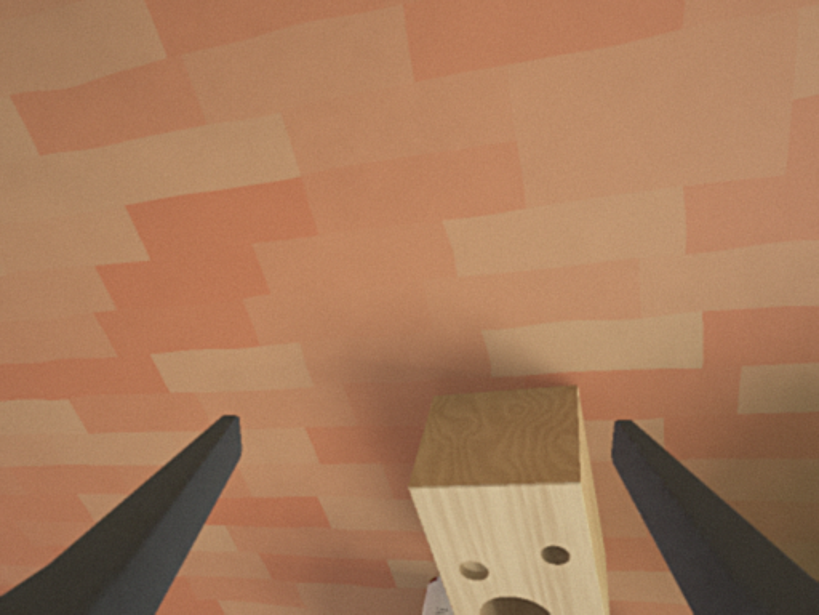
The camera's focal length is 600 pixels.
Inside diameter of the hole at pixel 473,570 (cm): 1.1
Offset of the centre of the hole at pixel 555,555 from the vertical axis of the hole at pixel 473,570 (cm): 3.0
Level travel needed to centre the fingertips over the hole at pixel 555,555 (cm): 8.7
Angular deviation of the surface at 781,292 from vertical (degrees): 90
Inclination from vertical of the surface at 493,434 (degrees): 0
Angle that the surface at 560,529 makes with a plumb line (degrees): 90
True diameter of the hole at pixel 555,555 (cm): 1.0
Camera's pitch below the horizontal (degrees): 57
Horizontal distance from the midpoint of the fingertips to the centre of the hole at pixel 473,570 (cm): 9.5
